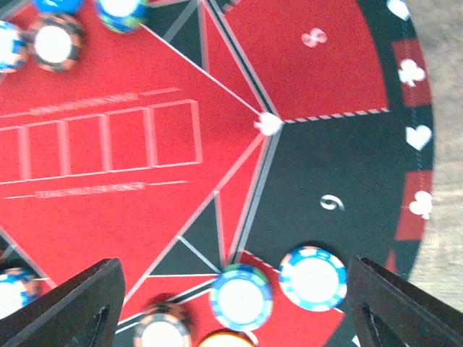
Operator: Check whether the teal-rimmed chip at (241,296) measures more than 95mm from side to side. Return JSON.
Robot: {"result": false}
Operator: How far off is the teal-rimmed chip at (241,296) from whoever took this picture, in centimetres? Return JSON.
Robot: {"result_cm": 18.1}
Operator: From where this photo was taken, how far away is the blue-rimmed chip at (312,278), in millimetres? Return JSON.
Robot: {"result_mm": 179}
